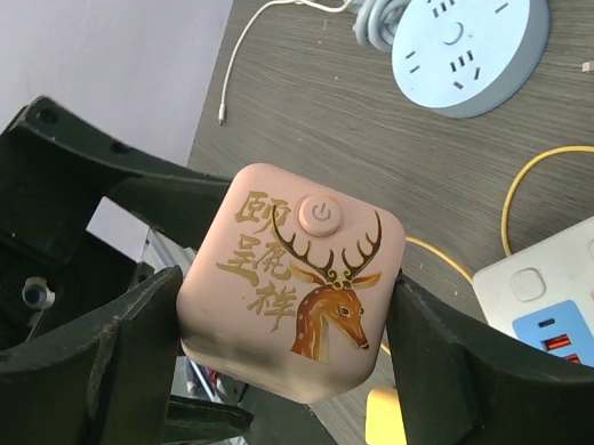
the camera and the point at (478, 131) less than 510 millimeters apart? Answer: yes
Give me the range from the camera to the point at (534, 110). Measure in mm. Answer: 279 millimeters
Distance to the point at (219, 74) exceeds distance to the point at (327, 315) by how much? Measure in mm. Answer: 527 millimeters
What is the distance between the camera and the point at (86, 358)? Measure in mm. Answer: 75 millimeters
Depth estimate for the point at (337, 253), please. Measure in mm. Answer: 127 millimeters
